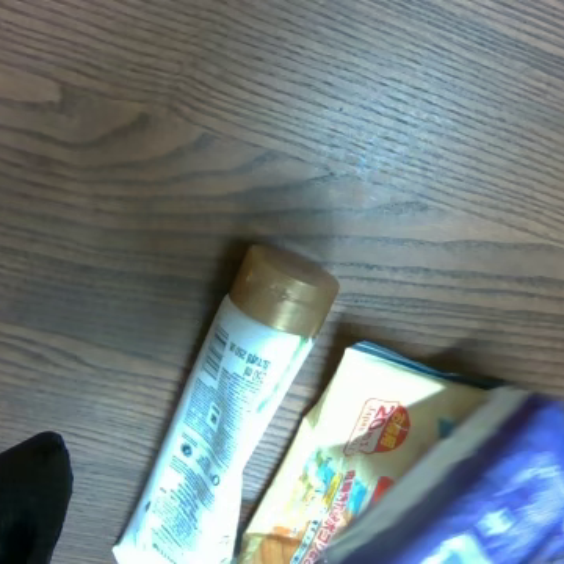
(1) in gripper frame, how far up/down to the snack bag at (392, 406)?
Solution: Down 4.4 inches.
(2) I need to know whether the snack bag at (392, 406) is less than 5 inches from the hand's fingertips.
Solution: No.
